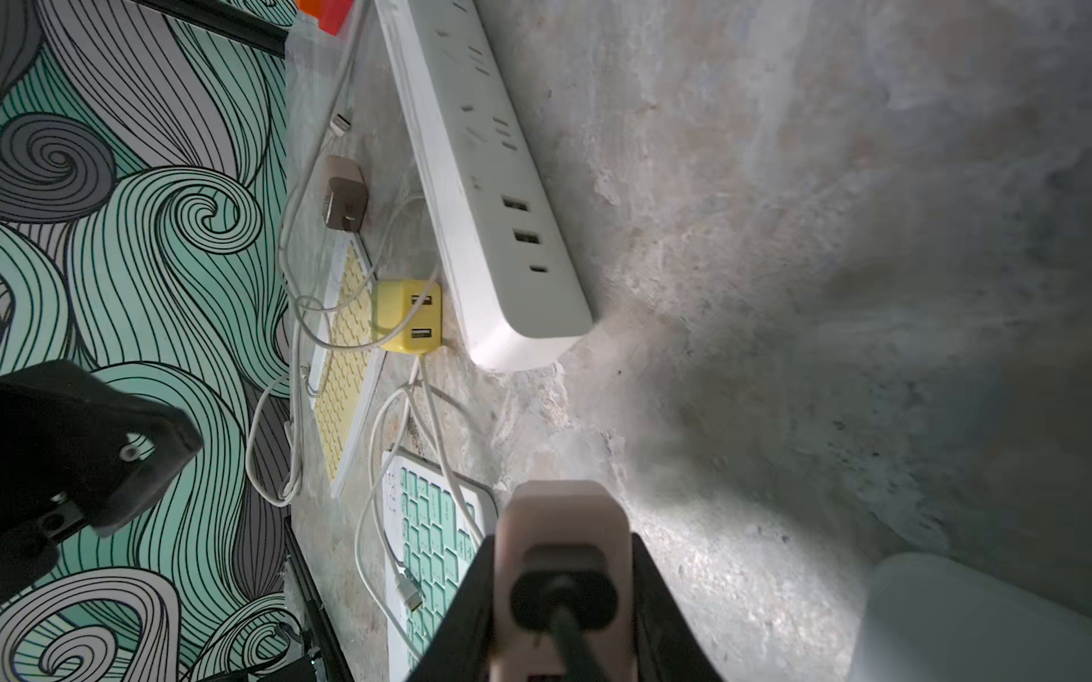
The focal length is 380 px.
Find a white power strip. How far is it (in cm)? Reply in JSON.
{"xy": [489, 194], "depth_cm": 13.5}
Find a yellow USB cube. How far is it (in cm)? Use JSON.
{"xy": [407, 315], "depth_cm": 21.4}
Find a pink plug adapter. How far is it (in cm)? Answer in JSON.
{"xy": [561, 520], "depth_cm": 7.3}
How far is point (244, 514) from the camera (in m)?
0.637
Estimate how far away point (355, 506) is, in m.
0.374
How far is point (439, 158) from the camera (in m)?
0.140
